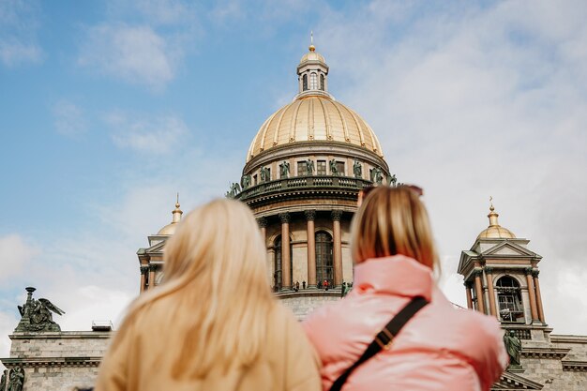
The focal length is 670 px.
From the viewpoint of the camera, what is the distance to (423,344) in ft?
11.5

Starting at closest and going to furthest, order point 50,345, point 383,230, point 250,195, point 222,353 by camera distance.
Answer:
point 222,353
point 383,230
point 50,345
point 250,195

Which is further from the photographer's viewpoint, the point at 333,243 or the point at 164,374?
the point at 333,243

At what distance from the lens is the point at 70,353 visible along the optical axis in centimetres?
3962

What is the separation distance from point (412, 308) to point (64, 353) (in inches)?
1551

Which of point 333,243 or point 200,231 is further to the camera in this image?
point 333,243

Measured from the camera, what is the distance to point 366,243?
156 inches

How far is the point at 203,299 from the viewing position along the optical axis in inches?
129

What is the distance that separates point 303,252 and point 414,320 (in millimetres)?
42572

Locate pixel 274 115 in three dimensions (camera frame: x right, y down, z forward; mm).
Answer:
(-1542, -6393, 53844)

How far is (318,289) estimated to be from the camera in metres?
42.8

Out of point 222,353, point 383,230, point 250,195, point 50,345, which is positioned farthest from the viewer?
point 250,195

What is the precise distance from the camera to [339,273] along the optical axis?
4397 centimetres

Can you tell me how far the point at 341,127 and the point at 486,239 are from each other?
537 inches

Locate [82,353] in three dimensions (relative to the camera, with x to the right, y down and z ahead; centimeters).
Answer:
(-1257, 937, 3991)

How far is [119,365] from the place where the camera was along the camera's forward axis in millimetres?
3281

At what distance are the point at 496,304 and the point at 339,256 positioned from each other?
35.2 ft

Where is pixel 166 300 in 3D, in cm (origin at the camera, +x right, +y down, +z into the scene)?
(-62, 51, 329)

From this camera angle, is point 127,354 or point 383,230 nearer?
point 127,354

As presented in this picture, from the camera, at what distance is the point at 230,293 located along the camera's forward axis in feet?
10.7

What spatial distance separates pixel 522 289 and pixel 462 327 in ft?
144

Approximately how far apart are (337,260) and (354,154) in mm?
9393

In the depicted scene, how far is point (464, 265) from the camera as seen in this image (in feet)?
154
